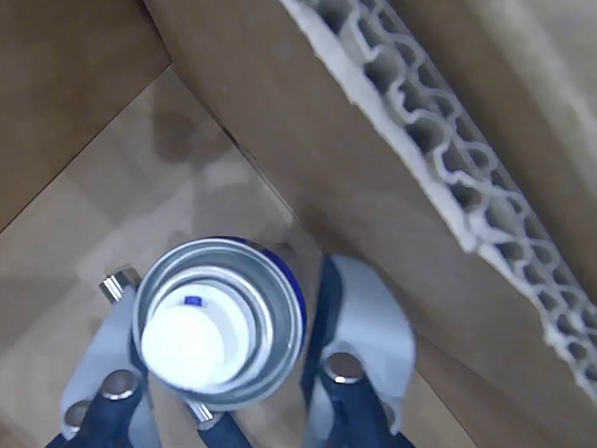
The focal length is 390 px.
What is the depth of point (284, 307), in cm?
10.1
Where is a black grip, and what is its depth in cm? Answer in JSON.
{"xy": [231, 446], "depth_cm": 19.1}
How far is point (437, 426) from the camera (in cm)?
21.1
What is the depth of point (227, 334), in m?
0.090
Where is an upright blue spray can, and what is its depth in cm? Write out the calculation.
Pixel: (223, 295)
Edges: (150, 270), (291, 371)
Apparent size = sqrt((291 - 150)^2 + (371 - 270)^2) = 173 px
Real size: about 4.5 cm
Distance = focal length * real size / apparent size = 390 * 4.5 / 173 = 10.1 cm
